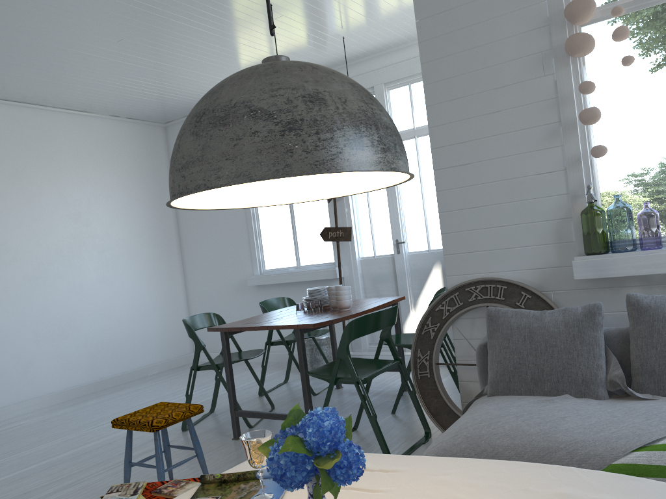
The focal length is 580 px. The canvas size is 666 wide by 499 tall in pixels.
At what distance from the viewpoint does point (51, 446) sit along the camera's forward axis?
5.15 meters

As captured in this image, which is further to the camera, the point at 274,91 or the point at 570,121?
the point at 570,121

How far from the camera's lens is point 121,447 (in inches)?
191

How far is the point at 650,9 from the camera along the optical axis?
328 cm

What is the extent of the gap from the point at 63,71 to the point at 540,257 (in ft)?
17.2

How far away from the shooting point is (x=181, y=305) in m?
8.78

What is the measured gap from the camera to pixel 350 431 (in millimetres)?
1455

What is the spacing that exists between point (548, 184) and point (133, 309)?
6.18 metres

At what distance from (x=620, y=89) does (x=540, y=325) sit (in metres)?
1.50

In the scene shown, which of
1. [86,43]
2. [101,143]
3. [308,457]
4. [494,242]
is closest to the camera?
[308,457]

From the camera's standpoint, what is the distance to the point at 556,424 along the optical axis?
258cm

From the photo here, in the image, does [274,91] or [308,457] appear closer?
[274,91]

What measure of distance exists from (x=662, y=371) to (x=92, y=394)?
657 centimetres

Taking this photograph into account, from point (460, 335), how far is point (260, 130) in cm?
313

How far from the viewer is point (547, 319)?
10.3 ft

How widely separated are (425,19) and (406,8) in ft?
5.94

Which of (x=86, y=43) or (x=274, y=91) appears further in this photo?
(x=86, y=43)

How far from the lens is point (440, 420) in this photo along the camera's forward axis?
390cm

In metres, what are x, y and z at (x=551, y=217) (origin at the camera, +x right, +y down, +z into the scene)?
(1.37, -0.27, 3.60)

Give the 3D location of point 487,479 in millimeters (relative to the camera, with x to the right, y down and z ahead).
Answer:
(452, 643, 1686)

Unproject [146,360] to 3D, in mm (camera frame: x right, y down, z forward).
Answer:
(-2641, 1419, 8146)

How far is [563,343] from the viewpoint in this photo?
301cm

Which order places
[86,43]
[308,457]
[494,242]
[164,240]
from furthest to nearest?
[164,240] > [86,43] > [494,242] > [308,457]
